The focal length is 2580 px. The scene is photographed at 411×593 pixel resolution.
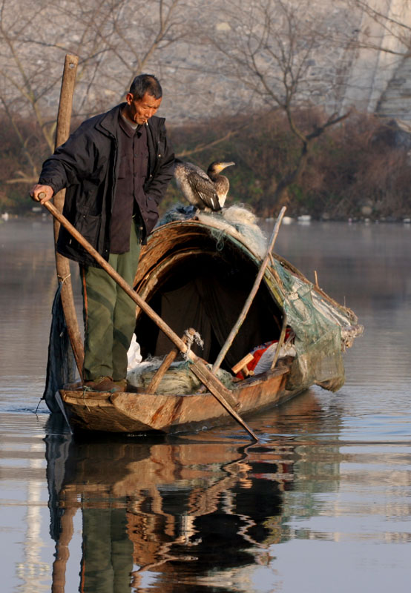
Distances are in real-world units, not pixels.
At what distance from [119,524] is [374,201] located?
57.2m

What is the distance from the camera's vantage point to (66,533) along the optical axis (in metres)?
10.8

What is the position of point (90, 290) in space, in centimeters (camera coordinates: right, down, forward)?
(-66, -4, 1468)

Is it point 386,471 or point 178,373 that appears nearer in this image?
point 386,471

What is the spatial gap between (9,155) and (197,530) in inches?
2270

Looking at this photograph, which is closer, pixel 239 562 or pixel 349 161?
pixel 239 562

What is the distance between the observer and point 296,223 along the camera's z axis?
65187 millimetres

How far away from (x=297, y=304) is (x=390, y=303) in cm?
1292

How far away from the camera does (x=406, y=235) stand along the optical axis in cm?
5597

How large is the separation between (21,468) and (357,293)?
1934 cm

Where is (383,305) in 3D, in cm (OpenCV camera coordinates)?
(208, 11, 3017)

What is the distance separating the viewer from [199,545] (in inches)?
412

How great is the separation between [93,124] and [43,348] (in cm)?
836

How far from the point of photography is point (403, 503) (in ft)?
39.4

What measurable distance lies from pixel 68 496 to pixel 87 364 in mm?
2600

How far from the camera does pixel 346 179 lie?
6794 cm

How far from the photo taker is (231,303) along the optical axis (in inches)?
809

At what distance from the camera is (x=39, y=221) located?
212 feet

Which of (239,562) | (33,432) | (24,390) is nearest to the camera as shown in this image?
(239,562)

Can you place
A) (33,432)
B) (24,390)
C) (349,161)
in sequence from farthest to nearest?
(349,161)
(24,390)
(33,432)

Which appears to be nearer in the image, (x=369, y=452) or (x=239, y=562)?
(x=239, y=562)

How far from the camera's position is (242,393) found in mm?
16031

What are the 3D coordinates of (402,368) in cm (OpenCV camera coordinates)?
(162, 59, 2114)
